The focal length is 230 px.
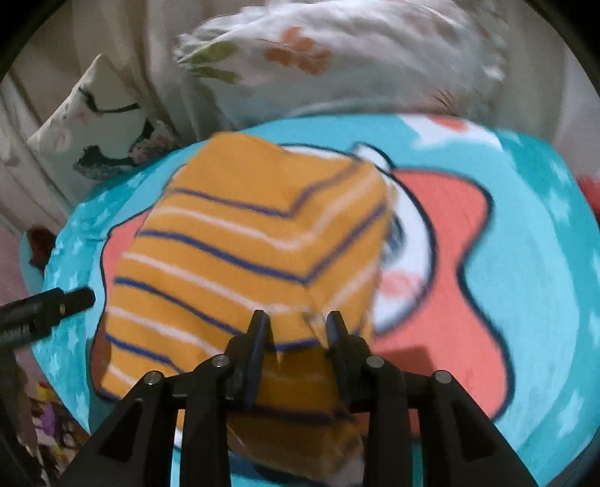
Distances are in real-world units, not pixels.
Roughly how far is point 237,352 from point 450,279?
15.4 centimetres

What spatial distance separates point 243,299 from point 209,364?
0.194 ft

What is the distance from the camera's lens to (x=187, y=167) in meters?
0.189

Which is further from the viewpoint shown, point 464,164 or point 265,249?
point 464,164

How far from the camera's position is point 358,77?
22.2cm

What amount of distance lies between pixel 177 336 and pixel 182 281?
3.5 centimetres

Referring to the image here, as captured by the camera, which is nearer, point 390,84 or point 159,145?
point 390,84

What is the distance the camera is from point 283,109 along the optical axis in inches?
11.51

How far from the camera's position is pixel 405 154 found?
0.721 feet

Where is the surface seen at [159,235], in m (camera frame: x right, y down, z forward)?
(-0.098, -0.016, 0.145)

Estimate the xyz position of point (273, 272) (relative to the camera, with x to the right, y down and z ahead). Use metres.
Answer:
(-0.014, 0.009, 0.141)

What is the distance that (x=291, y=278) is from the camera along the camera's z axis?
140mm

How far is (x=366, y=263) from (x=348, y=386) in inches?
3.65

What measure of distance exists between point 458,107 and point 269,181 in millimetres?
310

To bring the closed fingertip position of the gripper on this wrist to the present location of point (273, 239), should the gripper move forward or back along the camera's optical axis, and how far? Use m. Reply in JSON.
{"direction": "forward", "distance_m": 0.022}

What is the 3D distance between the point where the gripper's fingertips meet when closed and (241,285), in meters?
0.040

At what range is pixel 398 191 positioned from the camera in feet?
0.644

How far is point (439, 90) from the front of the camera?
0.679 feet

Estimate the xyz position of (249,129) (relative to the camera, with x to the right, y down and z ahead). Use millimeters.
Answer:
(-75, -207, 326)

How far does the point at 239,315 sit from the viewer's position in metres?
0.127

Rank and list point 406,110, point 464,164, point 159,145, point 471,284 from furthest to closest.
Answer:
1. point 159,145
2. point 406,110
3. point 464,164
4. point 471,284

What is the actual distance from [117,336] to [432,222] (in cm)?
25.5

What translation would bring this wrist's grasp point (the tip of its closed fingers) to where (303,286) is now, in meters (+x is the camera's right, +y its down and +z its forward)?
(0.003, -0.019, 0.008)

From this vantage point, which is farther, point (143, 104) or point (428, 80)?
point (143, 104)

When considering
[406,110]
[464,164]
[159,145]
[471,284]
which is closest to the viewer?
[471,284]

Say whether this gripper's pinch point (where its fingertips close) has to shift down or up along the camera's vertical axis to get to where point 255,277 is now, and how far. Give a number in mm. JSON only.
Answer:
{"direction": "up", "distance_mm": 25}

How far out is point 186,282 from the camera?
5.13 inches
